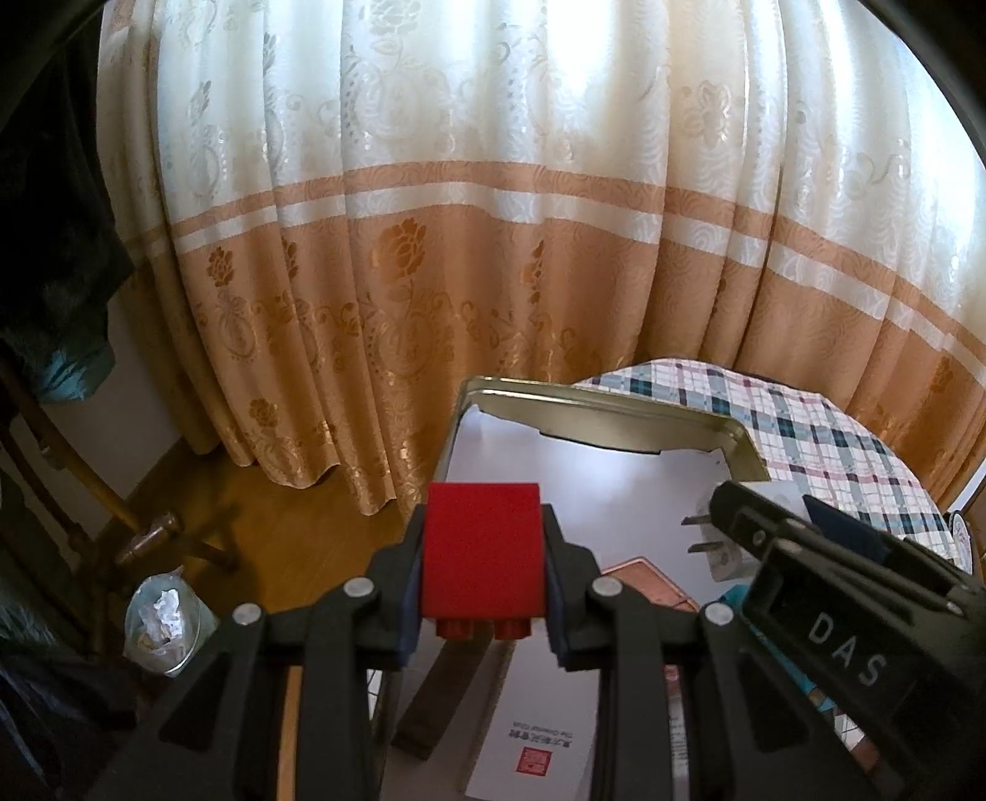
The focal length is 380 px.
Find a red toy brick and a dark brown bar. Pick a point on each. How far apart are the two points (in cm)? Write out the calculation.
Red toy brick: at (482, 549), depth ≈ 9.3 cm
Dark brown bar: at (453, 697), depth ≈ 11.1 cm
Gap in the image plane ≈ 6.9 cm
Depth gap = 11.1 − 9.3 = 1.8 cm
Straight-line distance = √(gap in the image plane² + depth gap²) = √(6.9² + 1.8²) = 7.1 cm
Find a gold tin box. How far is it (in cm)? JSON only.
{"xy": [592, 407], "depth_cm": 23.8}
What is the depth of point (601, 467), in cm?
23.4
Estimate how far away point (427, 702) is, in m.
0.11
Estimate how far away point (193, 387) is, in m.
0.83
